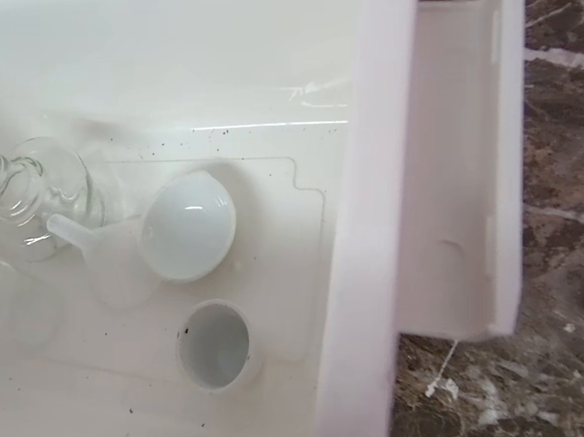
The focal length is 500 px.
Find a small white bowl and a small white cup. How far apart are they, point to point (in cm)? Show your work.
Small white bowl: at (187, 226), depth ≈ 32.3 cm
Small white cup: at (207, 330), depth ≈ 29.2 cm
Offset in the image plane ≈ 6.0 cm
Depth offset = 32.3 − 29.2 = 3.1 cm
Distance = √(offset in the image plane² + depth offset²) = √(6.0² + 3.1²) = 6.8 cm
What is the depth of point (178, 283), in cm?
31.4
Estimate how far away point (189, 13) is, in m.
0.25
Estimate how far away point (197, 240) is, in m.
0.32
